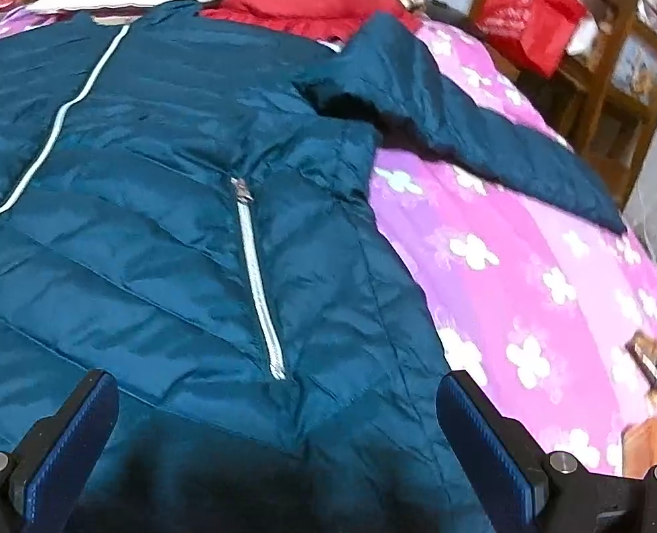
(1) Could you work out the distance between the surface at <112, 187> and the surface at <281, 317>? Give it in cm. No need to be exact. Answer in a sentence.
Solution: In the real scene, the surface at <112, 187> and the surface at <281, 317> are separated by 14 centimeters, point to point.
(2) Check whether the distance from the camera to the surface at <15, 294> exceeds 39 centimeters.
Solution: No
(3) I need the actual distance from the surface at <139, 257> to the surface at <165, 503>, not the on-screen one. Give it in cm. No need to be exact. Answer in a sentence.
Solution: The surface at <165, 503> lies at a distance from the surface at <139, 257> of about 13 centimeters.
(4) Order the surface at <186, 272> and the surface at <165, 503> by distance to the camera: which is closest? Answer in a sentence.
Solution: The surface at <186, 272> and the surface at <165, 503> differ in depth, and the closer of them is the surface at <165, 503>.
